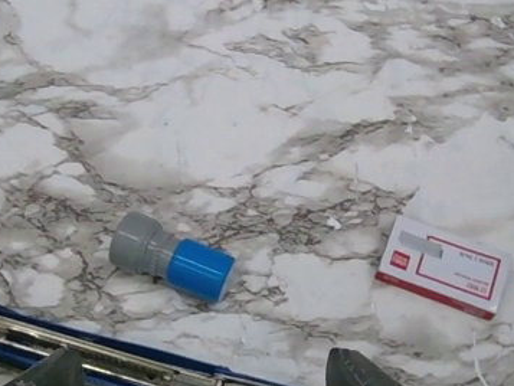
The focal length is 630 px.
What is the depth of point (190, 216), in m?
0.37
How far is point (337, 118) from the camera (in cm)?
40.1
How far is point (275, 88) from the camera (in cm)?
41.0
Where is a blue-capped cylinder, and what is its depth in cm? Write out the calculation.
Position in the image: (149, 251)
Edge pixels: (116, 234), (231, 280)
Size in pixels = √((231 - 116)² + (280 - 234)²) = 124 px
Physical size ≈ 6.6 cm
Depth = focal length · physical size / size in pixels = 630 · 6.6 / 124 = 33.5 cm
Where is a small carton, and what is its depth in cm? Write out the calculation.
Position in the image: (445, 268)
Edge pixels: (386, 246), (503, 289)
Size in pixels = √((503 - 386)² + (289 - 246)²) = 125 px
Physical size ≈ 6.8 cm
Depth = focal length · physical size / size in pixels = 630 · 6.8 / 125 = 34.3 cm
